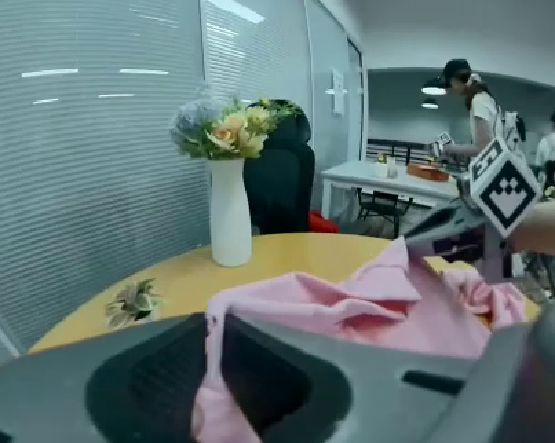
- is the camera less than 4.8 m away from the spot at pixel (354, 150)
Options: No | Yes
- Yes
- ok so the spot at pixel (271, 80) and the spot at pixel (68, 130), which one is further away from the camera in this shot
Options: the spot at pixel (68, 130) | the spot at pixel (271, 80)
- the spot at pixel (271, 80)
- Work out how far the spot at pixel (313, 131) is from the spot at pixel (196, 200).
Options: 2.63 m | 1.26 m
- 1.26 m
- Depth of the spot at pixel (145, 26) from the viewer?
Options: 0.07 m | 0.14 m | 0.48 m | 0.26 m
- 0.48 m
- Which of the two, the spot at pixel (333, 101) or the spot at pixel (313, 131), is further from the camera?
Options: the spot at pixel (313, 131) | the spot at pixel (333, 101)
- the spot at pixel (333, 101)
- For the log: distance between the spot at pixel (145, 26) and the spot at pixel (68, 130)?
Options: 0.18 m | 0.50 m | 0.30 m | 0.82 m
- 0.50 m
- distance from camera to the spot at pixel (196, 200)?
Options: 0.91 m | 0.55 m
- 0.91 m
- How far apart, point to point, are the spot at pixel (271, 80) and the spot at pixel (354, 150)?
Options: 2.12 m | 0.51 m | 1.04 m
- 2.12 m
